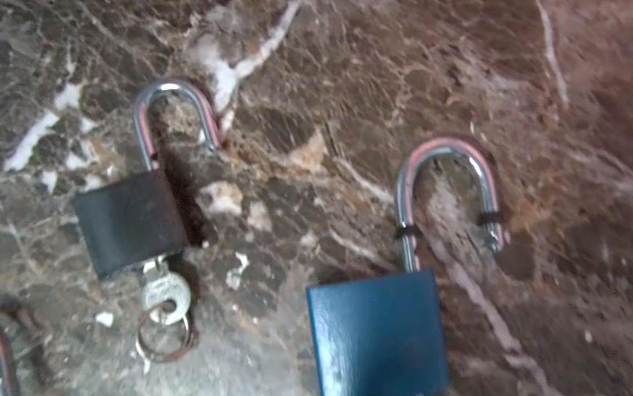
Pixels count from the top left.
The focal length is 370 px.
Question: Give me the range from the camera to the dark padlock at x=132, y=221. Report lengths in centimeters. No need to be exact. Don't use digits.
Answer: fourteen centimetres

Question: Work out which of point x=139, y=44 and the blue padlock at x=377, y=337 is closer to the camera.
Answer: the blue padlock at x=377, y=337

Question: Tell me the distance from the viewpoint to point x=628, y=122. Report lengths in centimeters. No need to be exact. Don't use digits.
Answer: twelve centimetres

